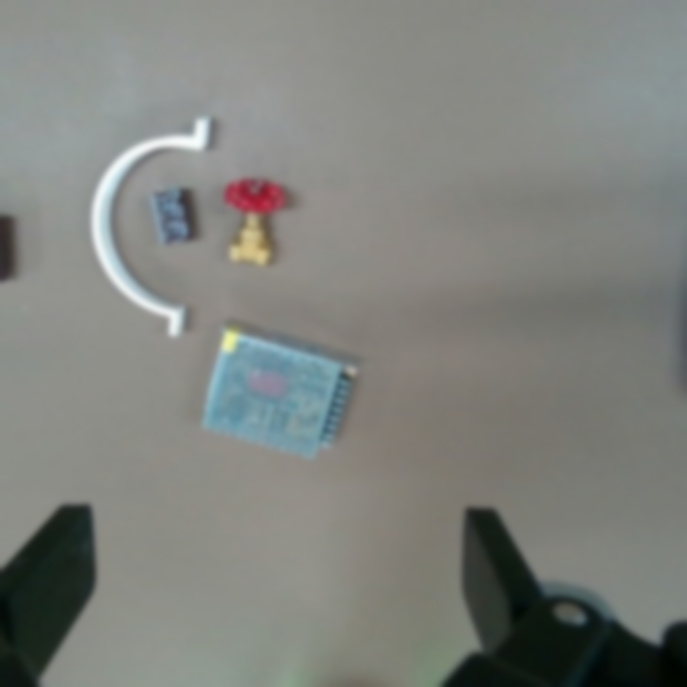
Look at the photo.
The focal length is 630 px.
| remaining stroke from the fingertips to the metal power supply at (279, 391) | 411 mm |
